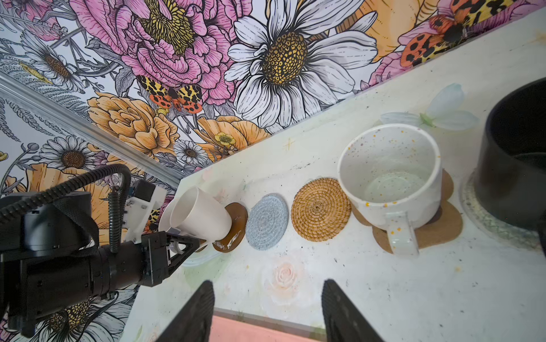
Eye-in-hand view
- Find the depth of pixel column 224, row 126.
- Looking through the camera, pixel column 224, row 126 is about 55.3cm away.
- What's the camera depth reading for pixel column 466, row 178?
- Looking through the camera, pixel column 466, row 178 is about 22.3cm away.
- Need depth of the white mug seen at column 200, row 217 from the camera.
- In camera coordinates, the white mug seen at column 200, row 217 has a depth of 35.7cm.
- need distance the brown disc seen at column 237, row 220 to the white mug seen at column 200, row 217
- The 3D distance between the brown disc seen at column 237, row 220 and the white mug seen at column 200, row 217 comes to 9.4cm.
